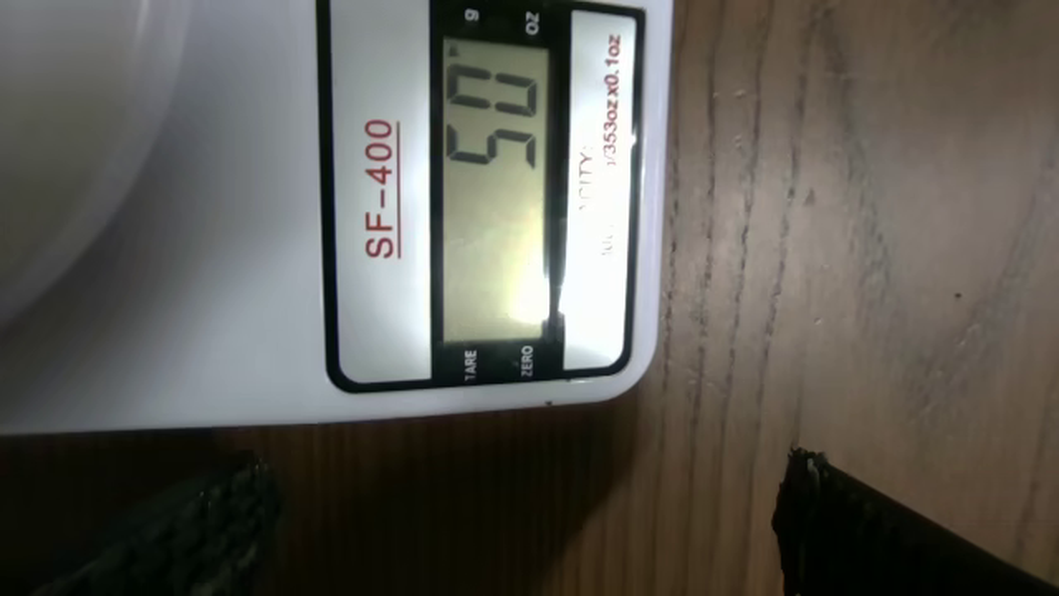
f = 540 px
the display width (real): 2cm
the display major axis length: 5cm
